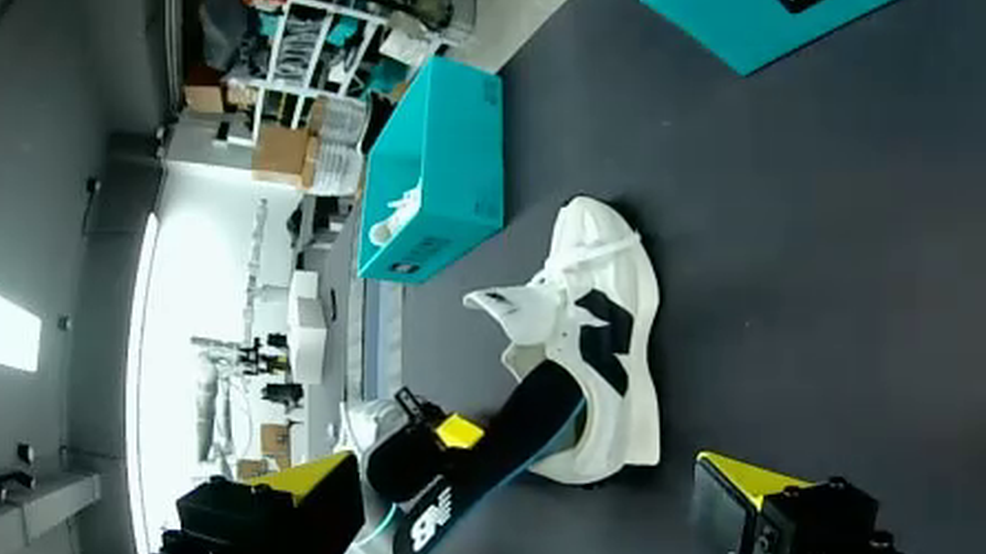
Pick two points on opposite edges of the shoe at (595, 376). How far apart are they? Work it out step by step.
True size ~ 21.1 cm
Endpoints: (547, 257), (630, 464)
Apparent size = sqrt((630 - 547)**2 + (464 - 257)**2) = 223 px
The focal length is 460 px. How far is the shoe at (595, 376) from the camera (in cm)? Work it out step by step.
Distance = focal length * true size / apparent size = 460 * 21.1 / 223 = 43.5 cm
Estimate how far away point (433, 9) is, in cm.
287.8
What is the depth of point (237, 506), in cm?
6.4
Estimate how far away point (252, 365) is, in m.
1.662
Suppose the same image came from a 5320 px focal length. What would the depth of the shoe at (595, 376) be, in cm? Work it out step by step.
Distance = focal length * true size / apparent size = 5320 * 21.1 / 223 = 503.4 cm
